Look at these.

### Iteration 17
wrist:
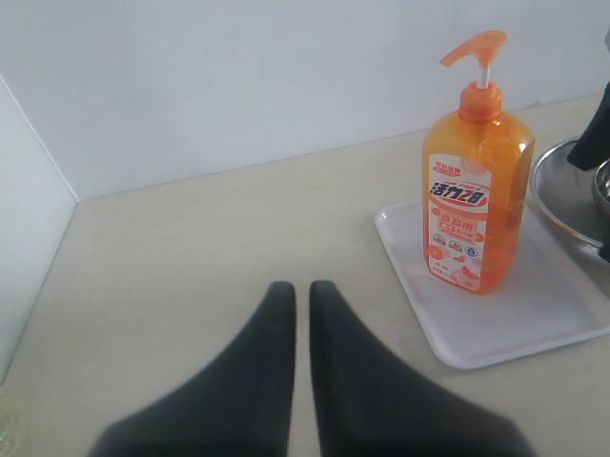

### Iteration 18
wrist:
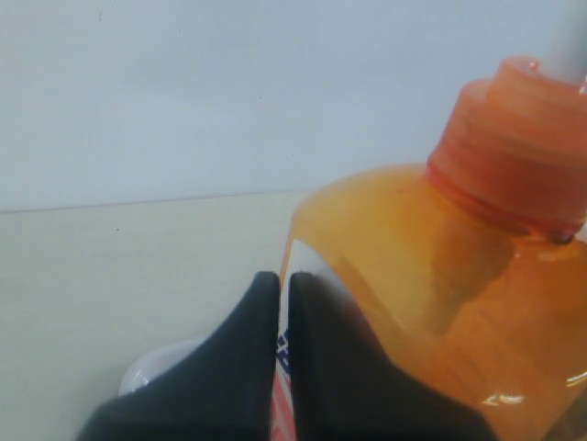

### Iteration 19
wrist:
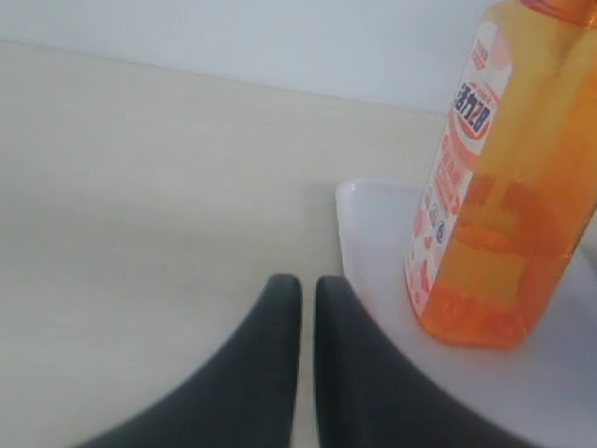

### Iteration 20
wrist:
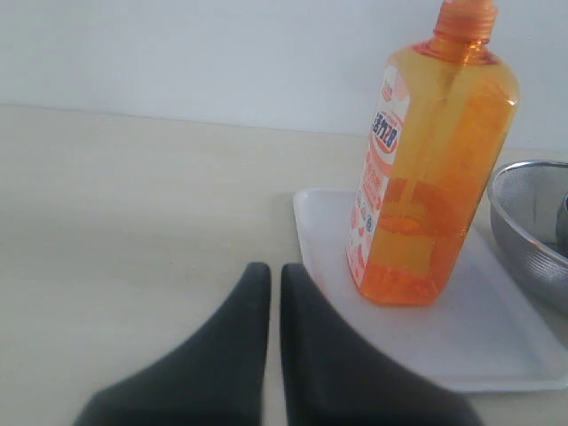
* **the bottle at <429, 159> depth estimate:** 290 mm
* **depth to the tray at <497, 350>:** 340 mm
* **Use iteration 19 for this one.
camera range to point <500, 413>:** 337 mm
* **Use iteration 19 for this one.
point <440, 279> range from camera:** 345 mm
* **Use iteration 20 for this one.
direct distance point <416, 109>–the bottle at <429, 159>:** 38 mm
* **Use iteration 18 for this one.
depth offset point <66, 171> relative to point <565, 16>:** -139 mm
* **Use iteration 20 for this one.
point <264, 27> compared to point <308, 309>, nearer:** point <308, 309>
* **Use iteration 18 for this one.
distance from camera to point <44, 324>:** 316 mm
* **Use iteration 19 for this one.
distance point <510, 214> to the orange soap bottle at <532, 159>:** 35 mm
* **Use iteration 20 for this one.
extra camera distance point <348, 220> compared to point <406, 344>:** 128 mm
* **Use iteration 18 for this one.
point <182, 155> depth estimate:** 425 mm
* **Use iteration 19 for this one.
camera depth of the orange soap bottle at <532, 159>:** 289 mm
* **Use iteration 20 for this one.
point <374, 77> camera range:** 621 mm
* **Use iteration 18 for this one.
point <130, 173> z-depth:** 413 mm
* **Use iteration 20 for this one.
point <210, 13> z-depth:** 567 mm
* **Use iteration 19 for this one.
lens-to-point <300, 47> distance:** 617 mm
